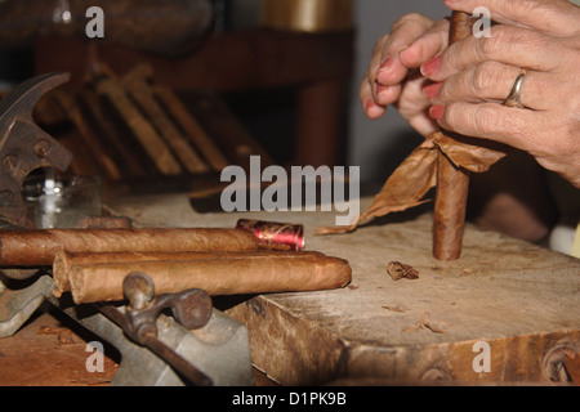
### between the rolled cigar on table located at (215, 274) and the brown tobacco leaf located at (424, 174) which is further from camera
The brown tobacco leaf

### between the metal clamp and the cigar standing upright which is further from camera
The cigar standing upright

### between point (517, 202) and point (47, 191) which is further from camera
Point (517, 202)

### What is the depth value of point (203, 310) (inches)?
Approx. 18.8 inches

